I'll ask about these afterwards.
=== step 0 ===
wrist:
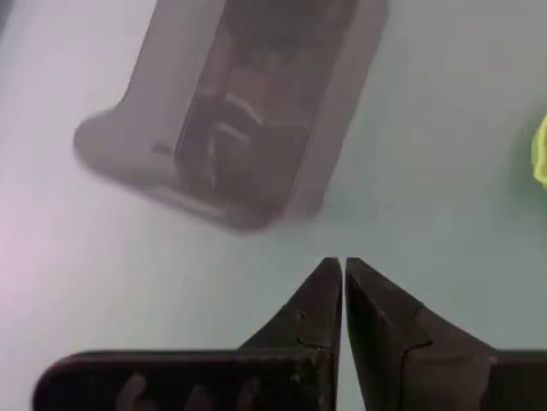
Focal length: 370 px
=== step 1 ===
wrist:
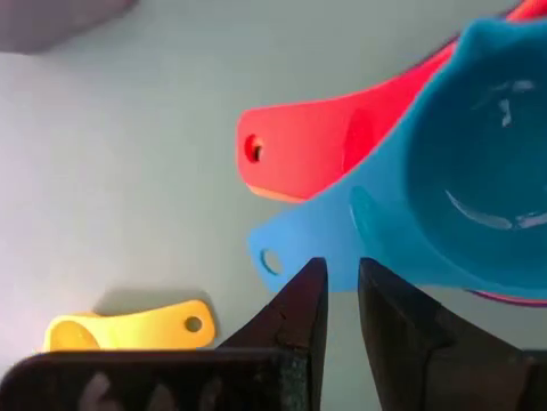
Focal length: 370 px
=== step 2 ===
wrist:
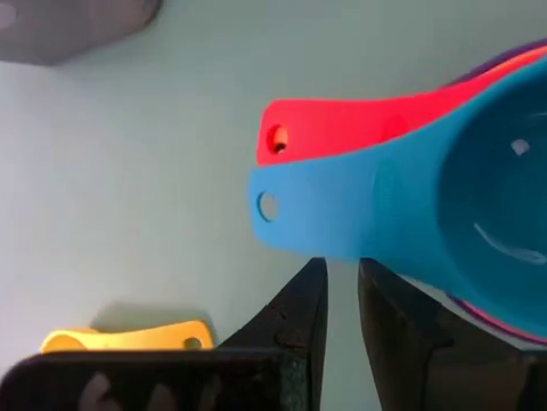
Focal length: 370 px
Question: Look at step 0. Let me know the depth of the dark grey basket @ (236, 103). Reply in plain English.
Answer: The depth is 27.5 centimetres.

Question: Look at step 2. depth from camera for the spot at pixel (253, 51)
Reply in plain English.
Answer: I'd say 18.7 centimetres.

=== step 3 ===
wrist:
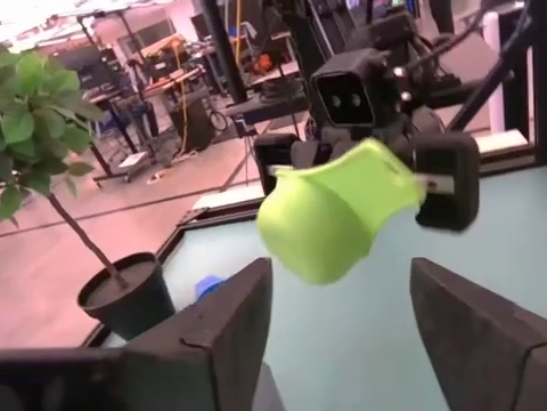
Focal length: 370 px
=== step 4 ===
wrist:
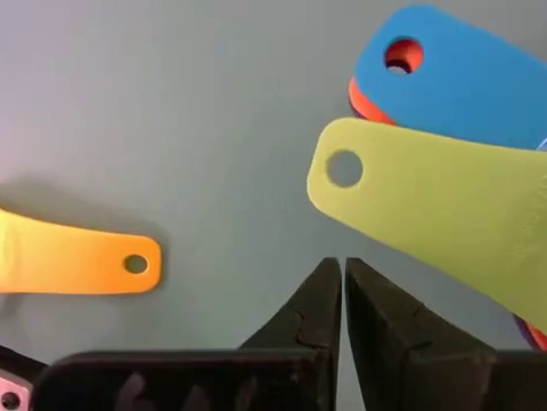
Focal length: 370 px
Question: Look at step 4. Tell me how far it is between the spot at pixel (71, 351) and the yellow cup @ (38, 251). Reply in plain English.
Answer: roughly 6.0 centimetres

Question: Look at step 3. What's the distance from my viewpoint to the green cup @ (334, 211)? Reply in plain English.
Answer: 13.9 centimetres.

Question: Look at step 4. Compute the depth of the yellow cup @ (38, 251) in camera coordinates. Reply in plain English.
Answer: Approximately 17.9 centimetres.

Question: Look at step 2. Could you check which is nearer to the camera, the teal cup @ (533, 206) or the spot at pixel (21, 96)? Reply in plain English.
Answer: the teal cup @ (533, 206)

